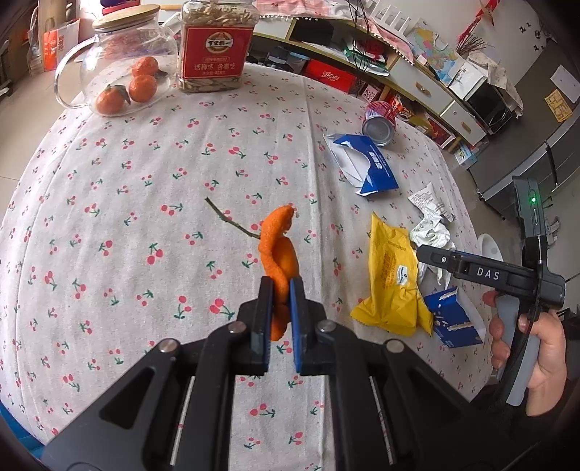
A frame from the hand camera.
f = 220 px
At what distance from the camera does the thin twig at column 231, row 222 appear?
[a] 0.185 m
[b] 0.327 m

[a]

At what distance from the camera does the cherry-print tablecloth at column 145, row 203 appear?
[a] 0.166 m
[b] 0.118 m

[a]

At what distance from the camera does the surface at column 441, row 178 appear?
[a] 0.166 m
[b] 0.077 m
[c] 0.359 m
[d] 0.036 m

[c]

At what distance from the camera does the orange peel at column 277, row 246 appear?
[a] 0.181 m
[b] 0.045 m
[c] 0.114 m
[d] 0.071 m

[c]

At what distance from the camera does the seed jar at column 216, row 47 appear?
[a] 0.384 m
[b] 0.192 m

[b]

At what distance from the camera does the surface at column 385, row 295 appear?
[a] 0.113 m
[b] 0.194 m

[b]

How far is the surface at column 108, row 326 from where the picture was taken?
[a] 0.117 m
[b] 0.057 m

[a]

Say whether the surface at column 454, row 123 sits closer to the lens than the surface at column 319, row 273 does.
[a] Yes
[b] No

[b]

